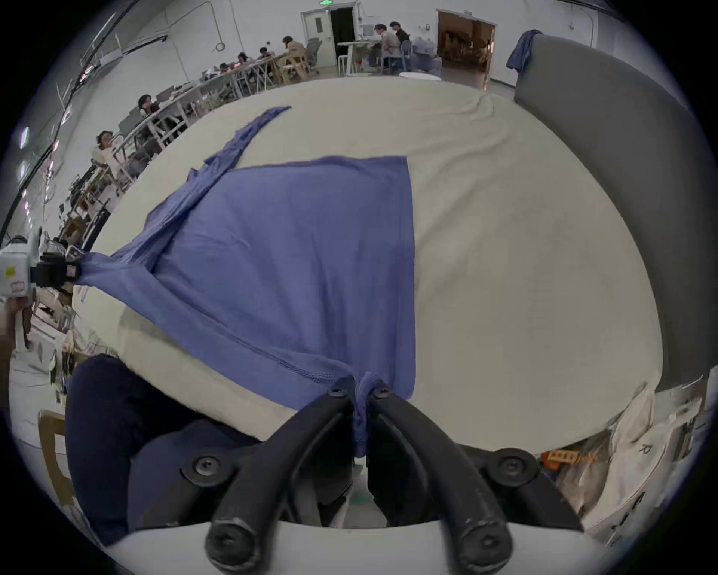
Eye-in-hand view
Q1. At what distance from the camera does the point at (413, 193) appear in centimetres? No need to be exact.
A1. 28 cm.

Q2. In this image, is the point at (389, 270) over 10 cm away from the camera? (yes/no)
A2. Yes.

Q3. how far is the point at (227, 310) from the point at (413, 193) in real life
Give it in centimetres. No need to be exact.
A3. 29 cm.

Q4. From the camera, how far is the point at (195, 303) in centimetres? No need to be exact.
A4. 23 cm.

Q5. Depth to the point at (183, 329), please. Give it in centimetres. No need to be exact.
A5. 22 cm.

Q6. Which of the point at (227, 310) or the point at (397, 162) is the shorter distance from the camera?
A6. The point at (227, 310).

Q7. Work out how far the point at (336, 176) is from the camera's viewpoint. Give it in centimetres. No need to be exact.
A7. 30 cm.

